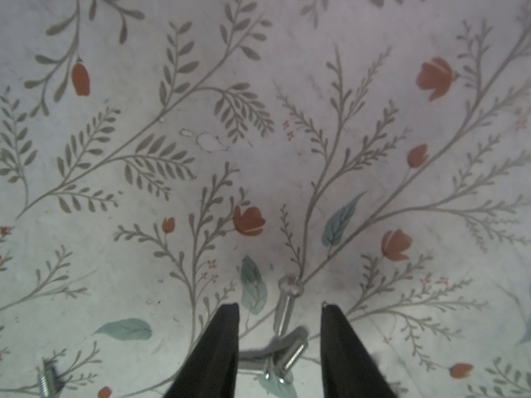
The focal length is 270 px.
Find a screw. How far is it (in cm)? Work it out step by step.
Position in the image: (290, 289)
Edge pixels: (284, 333), (292, 275)
Size in the image = √((292 - 284)² + (333 - 275)²) = 59 px
True size ≈ 2.4 cm
Distance from the camera = focal length × true size / size in the image = 270 × 2.4 / 59 = 11.0 cm
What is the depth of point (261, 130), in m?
0.099
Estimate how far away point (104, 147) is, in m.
0.105
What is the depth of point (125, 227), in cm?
11.0
